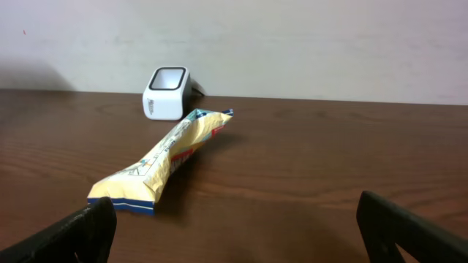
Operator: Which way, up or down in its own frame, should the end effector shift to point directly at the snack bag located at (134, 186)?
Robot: The gripper should go down.
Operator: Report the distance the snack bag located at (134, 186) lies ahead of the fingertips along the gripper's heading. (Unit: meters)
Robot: Close to 0.152m.
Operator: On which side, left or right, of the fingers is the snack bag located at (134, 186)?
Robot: I'm going with left.
